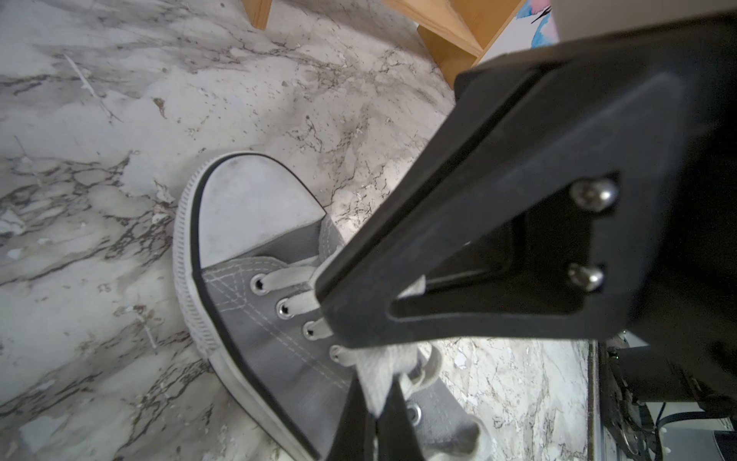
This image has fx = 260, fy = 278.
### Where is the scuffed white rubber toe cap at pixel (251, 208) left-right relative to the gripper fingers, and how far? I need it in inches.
Approximately 2.3 inches to the left.

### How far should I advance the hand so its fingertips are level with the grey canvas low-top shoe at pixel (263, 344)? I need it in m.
Around 0.022 meters to go.

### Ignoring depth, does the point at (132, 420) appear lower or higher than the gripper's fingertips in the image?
The point at (132, 420) is lower in the image.

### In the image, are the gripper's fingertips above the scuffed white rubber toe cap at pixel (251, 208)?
No.

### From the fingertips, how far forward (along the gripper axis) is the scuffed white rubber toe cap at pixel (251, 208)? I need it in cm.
Roughly 5.6 centimeters.

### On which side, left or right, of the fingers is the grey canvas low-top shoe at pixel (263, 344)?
Left.

